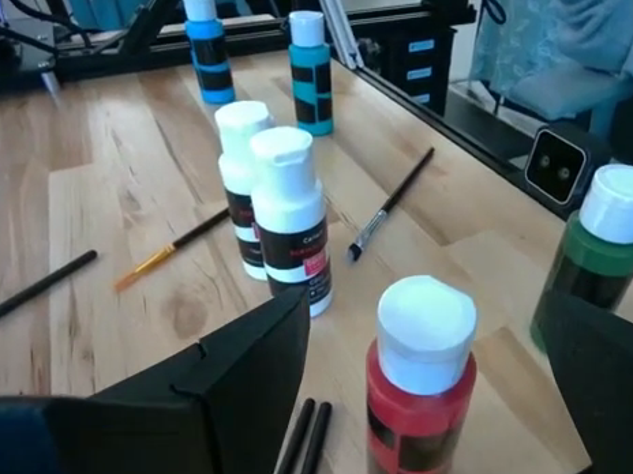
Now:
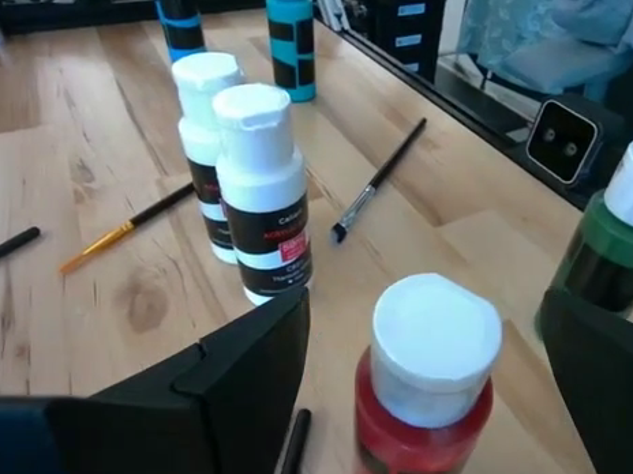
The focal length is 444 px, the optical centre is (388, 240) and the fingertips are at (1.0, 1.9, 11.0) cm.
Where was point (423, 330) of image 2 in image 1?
[416, 317]
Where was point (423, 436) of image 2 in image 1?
[421, 402]
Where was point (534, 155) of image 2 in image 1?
[532, 179]
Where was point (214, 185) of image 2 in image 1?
[249, 211]
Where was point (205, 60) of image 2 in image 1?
[241, 108]
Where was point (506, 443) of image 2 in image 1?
[501, 429]
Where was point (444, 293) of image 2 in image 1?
[431, 289]
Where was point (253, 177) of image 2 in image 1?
[281, 204]
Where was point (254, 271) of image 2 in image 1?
[282, 285]
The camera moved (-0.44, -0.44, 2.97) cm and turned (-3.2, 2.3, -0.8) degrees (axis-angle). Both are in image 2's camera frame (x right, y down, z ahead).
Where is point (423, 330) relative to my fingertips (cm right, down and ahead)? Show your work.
In image 1: (416, 317)
Lens distortion: small
With the camera's turn undone = (416, 317) rotated by (3.2, -2.3, 0.8) degrees = (397, 292)
Shift in y = 292 - 330 = -38 px
Pixels from centre = 292 - 240 = 52 px
Depth = (focal length * move down - pixels from centre * move ahead) / shift = (444 * (-0.44) - 52 * 2.97) / (-38) = (-195.36 - 154.44) / (-38) = -349.8 / (-38) = 9.2 cm
Right of the camera = (x - centre x) * depth / focal length = (423 - 388) * 9.2 / 444 = 0.7 cm
Down from the camera = (y - centre y) * depth / focal length = (330 - 240) * 9.2 / 444 = 1.9 cm
Offset = (right, down, depth) - fingertips = (0.7, 1.9, 9.2) - (1.0, 1.9, 11.0) = (-0.3, 0.0, -1.8) cm
Is that point where the fingertips would close? yes
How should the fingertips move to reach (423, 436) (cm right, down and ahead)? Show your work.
In image 1: (421, 402)
Lens distortion: small
With the camera's turn undone = (421, 402) rotated by (3.2, -2.3, 0.8) degrees = (401, 374)
Shift in y = 374 - 436 = -62 px
Pixels from centre = 374 - 240 = 134 px
Depth = (focal length * move down - pixels from centre * move ahead) / shift = (444 * (-0.44) - 134 * 2.97) / (-62) = (-195.36 - 397.98) / (-62) = -593.34 / (-62) = 9.6 cm
Right of the camera = (x - centre x) * depth / focal length = (423 - 388) * 9.6 / 444 = 0.8 cm
Down from the camera = (y - centre y) * depth / focal length = (436 - 240) * 9.6 / 444 = 4.2 cm
Offset = (right, down, depth) - fingertips = (0.8, 4.2, 9.6) - (1.0, 1.9, 11.0) = (-0.2, 2.3, -1.4) cm
Is that point where the fingertips would close? maybe
